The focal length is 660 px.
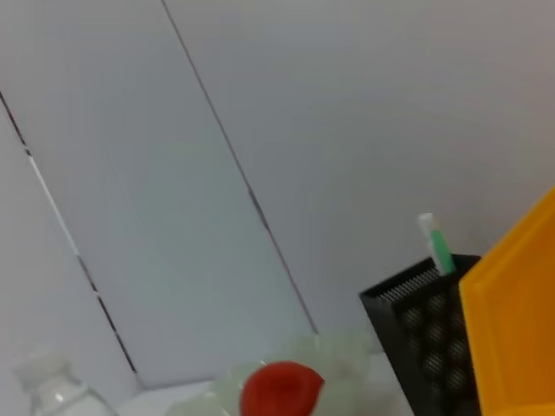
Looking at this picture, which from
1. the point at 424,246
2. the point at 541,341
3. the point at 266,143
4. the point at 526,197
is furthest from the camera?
the point at 266,143

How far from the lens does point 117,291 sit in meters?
0.984

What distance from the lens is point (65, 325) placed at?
0.979 m

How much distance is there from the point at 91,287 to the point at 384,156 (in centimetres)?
57.6

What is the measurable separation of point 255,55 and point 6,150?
489 millimetres

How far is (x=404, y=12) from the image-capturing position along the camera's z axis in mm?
555

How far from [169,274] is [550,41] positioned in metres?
0.568

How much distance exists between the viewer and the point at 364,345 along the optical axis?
568mm

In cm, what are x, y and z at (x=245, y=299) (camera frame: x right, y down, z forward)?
(-3.8, 11.0, 80.7)

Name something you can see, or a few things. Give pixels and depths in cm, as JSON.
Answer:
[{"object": "white cap", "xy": [42, 369], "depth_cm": 42.6}]

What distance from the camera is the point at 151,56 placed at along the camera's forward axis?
2.527 feet

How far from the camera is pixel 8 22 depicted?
3.039 feet

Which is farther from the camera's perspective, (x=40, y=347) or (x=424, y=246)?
(x=40, y=347)

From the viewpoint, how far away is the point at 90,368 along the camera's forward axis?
3.243 ft

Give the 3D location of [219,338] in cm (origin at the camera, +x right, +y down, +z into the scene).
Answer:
(-7.5, 16.9, 86.8)

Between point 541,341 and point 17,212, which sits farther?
point 17,212

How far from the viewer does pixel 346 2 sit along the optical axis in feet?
1.926

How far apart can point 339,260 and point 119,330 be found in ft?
1.514
